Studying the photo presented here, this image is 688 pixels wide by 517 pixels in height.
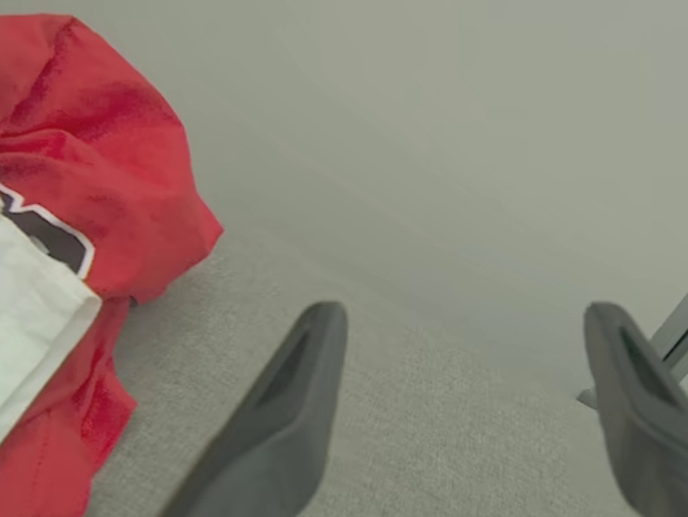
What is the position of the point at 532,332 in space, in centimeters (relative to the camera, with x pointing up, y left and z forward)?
(-8.9, -22.3, 73.2)

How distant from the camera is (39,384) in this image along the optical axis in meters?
0.23

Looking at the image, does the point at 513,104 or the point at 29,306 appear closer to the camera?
the point at 29,306

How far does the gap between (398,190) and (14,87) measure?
1.628ft

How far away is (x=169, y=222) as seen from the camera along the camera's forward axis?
278mm

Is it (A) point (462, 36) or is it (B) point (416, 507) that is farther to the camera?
(A) point (462, 36)

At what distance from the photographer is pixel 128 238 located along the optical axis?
262 millimetres

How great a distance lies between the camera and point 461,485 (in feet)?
1.02

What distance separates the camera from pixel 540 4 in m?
0.60

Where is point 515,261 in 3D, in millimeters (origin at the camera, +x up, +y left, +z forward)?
(-3, -195, 706)

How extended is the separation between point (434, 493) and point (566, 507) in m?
0.08

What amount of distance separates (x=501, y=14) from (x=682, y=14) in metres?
0.17

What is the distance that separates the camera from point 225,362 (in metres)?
0.33

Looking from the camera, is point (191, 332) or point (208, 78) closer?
point (191, 332)

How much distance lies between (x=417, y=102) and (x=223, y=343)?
0.42 metres

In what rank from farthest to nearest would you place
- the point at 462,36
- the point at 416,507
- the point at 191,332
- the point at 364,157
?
the point at 364,157 > the point at 462,36 > the point at 191,332 > the point at 416,507

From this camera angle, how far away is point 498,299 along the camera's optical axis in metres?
0.73

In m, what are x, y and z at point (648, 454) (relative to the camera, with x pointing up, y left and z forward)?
(-0.024, -0.037, 0.071)

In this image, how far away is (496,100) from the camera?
0.65 meters

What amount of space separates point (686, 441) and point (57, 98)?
0.900 ft

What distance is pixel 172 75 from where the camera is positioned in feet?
2.46

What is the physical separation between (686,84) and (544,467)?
43.8cm

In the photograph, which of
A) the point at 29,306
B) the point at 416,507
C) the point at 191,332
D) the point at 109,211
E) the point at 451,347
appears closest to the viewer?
the point at 29,306
